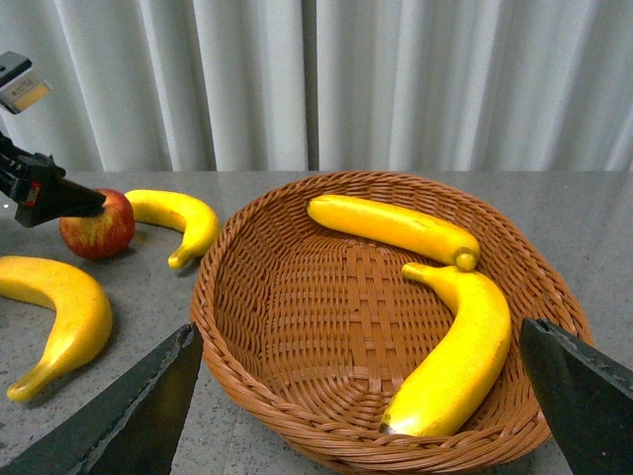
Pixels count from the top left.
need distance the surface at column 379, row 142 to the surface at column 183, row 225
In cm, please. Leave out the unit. 36.0
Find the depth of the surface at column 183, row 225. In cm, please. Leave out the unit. 44.6
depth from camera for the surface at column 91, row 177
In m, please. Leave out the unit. 0.640
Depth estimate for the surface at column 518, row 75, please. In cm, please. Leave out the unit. 59.1
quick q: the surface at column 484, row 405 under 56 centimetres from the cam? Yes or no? yes
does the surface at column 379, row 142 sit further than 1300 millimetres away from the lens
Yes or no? no
